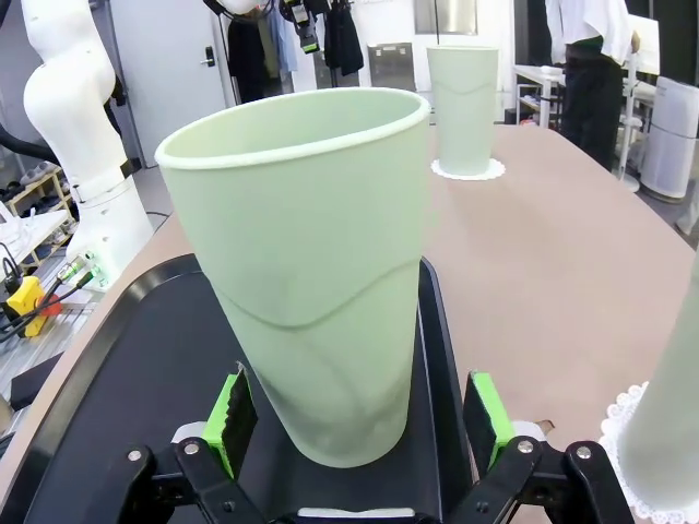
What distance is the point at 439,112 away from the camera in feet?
1.444

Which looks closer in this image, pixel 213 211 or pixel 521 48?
pixel 213 211

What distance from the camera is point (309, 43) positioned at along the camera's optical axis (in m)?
0.593

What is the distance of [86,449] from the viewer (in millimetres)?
192

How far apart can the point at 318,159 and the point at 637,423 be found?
0.185m

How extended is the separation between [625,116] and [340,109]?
2.820 metres

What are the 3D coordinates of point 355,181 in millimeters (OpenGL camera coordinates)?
(0, 21, -90)

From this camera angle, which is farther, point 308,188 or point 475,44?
point 475,44

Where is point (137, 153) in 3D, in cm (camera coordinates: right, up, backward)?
(-238.0, 130.3, -376.3)

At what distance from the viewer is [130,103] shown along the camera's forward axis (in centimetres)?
338.7

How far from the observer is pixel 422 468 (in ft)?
0.572

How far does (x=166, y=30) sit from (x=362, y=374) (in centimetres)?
417.2

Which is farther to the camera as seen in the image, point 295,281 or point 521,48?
point 521,48

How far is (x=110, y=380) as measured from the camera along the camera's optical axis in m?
0.240

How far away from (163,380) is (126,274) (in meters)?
0.177

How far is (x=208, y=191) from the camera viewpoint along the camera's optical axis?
0.089 metres

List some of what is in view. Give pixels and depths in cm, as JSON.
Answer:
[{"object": "lacy white coaster", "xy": [469, 177], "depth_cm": 46.6}, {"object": "tray", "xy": [275, 472], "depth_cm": 18.1}]

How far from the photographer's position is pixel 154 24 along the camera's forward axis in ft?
9.772
